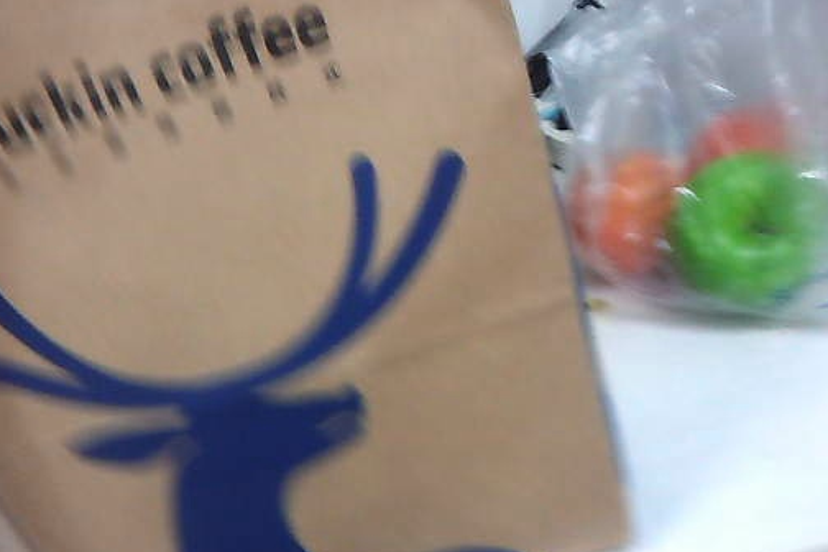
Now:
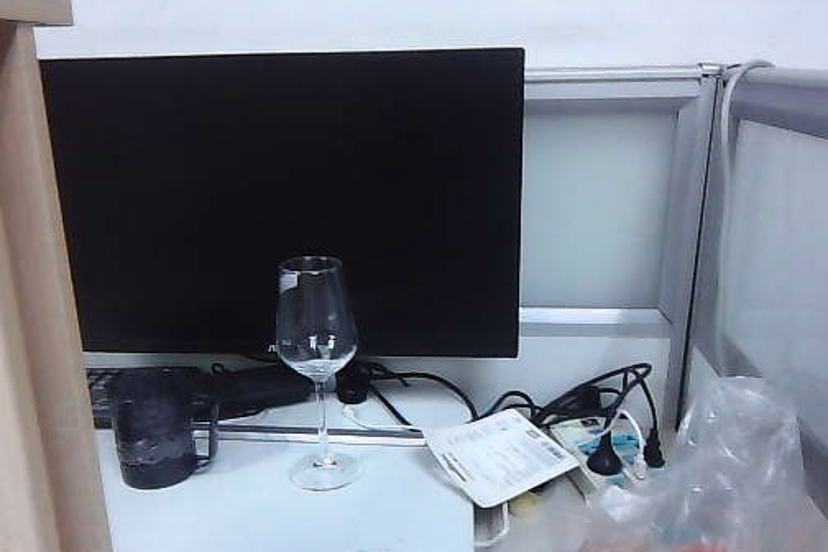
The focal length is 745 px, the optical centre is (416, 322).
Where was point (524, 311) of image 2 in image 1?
out of view
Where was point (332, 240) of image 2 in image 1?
out of view
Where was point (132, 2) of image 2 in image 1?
out of view
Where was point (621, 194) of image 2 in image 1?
out of view
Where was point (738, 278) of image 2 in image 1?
out of view
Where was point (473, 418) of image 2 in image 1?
hidden
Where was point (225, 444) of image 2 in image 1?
hidden
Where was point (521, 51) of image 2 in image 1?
out of view
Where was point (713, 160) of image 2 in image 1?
out of view
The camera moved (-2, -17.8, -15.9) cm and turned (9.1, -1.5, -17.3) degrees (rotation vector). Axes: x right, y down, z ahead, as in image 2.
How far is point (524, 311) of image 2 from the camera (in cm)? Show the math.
Same point in image 1: out of view, so can't triangulate
Estimated depth ≈ 94.5 cm
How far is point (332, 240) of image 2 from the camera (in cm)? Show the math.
Same point in image 1: out of view, so can't triangulate
Estimated depth ≈ 80.0 cm
